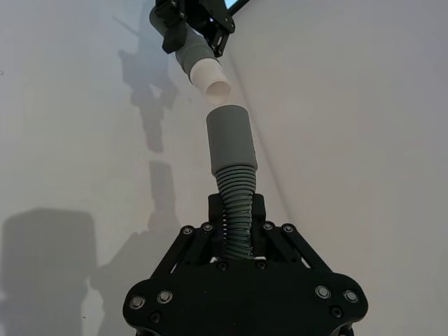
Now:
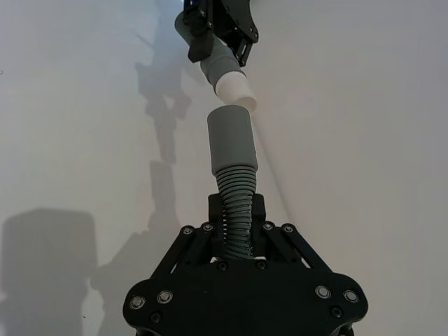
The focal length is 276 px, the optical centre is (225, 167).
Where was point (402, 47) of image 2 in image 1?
[400, 48]
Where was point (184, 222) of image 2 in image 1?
[184, 222]
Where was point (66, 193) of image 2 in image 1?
[66, 193]
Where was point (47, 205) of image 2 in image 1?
[47, 205]
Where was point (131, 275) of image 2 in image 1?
[131, 275]
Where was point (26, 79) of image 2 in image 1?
[26, 79]
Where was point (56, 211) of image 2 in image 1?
[55, 211]
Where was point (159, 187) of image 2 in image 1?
[158, 187]
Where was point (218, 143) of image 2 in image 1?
[217, 142]
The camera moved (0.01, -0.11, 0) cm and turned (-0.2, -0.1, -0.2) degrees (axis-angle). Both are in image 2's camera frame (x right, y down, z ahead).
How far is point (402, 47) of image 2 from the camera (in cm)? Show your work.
Match in image 1: (400, 48)
Lens distortion: small
Without the rotation = (400, 48) rotated by (0.2, 0.1, 0.2) degrees = (401, 47)
Shift in x = 401 − 402 = -1 px, too small to triangulate
Depth by eye ≈ 51.4 cm
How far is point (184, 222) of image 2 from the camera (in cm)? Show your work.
Match in image 1: (184, 222)
Lens distortion: small
Without the rotation = (184, 222) rotated by (0.2, 0.1, 0.2) degrees = (184, 221)
Shift in y = 221 − 222 = -1 px, too small to triangulate
Depth by eye ≈ 26.8 cm
